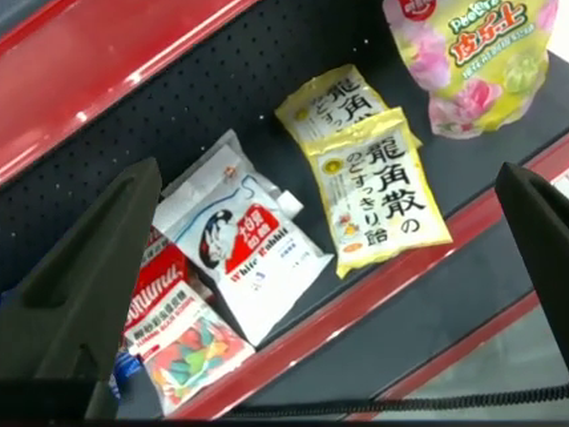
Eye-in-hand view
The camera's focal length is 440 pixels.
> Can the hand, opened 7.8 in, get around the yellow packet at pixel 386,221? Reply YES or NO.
YES
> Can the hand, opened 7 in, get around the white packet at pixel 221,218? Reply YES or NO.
YES
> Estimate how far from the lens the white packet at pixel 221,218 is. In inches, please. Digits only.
21.4
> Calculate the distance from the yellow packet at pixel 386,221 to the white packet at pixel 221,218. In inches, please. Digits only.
7.9
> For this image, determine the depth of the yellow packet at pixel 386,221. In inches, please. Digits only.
19.5
